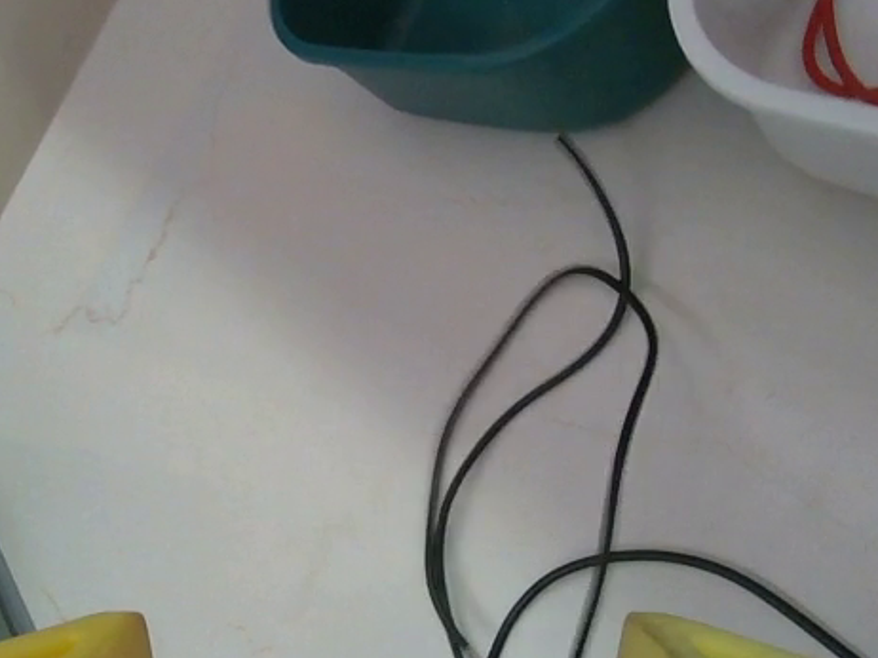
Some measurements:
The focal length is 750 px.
Looking at the picture, is the teal bin @ (502, 27) to the right or to the left of the fingertips?
right
Should the gripper move down or up in the image to line up with the teal bin @ (502, 27)?
up
